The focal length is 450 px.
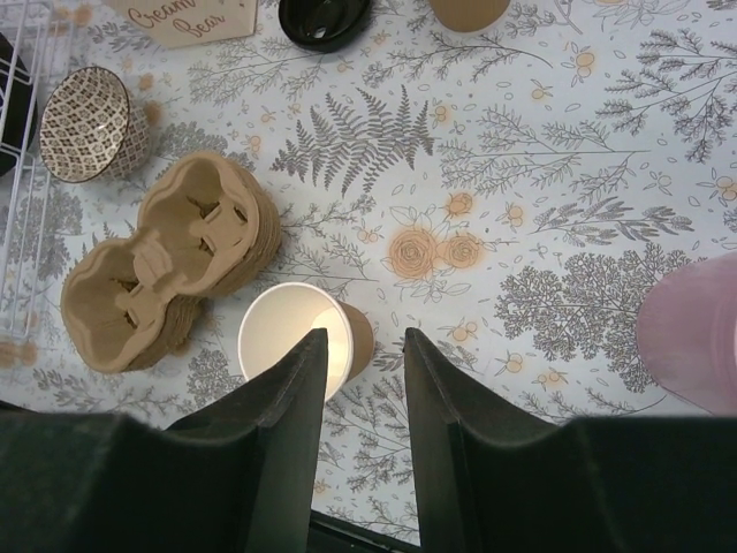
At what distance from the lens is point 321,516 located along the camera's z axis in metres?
0.391

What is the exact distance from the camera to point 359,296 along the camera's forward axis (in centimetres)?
39.6

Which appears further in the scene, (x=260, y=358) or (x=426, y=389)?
(x=260, y=358)

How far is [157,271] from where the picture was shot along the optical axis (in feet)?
1.214

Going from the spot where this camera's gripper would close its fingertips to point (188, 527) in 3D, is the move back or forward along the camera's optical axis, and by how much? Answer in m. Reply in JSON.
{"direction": "back", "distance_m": 0.103}

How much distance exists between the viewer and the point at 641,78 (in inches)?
13.30

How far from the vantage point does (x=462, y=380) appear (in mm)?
99

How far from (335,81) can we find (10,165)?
0.395 m

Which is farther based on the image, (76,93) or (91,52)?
(91,52)

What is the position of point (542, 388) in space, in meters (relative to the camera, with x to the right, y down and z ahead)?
(0.133, 0.082, 0.343)

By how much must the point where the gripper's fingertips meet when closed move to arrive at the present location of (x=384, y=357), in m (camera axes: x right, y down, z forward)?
(0.014, 0.045, 0.235)

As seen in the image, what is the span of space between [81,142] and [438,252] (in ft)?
1.310

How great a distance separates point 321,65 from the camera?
0.426 meters

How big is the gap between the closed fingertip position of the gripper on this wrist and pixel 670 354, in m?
0.213

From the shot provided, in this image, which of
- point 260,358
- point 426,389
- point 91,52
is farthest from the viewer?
point 91,52

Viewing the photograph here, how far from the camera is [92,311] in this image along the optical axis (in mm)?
410

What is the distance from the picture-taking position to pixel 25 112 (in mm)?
517

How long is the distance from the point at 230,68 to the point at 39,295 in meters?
0.342

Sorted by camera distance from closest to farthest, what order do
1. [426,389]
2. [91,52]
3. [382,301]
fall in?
[426,389]
[382,301]
[91,52]

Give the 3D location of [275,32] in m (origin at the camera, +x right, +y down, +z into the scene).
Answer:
(-0.092, -0.247, 0.445)

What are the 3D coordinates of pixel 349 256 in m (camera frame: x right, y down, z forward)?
(-0.017, -0.022, 0.402)

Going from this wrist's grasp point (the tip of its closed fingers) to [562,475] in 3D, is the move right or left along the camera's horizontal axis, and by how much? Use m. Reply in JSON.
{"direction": "right", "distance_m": 0.017}

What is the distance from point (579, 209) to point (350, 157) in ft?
0.648

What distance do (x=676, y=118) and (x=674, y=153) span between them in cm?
2.7

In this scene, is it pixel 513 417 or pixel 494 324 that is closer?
pixel 513 417

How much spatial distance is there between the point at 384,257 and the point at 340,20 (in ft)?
0.743

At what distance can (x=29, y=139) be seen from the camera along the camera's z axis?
0.526 m
